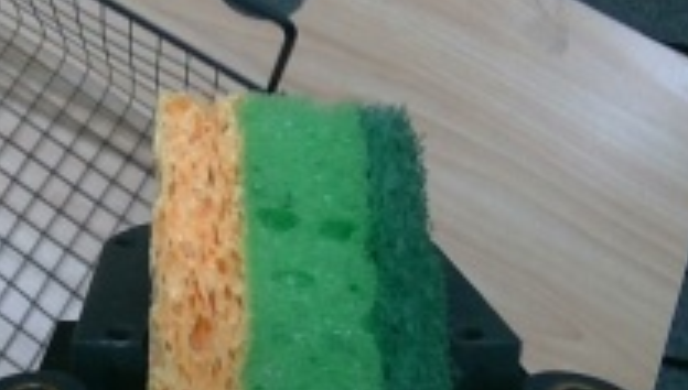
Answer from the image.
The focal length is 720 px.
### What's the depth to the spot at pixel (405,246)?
7.0 cm

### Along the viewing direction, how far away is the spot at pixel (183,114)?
7.4 cm

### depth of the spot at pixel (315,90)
35.5 cm

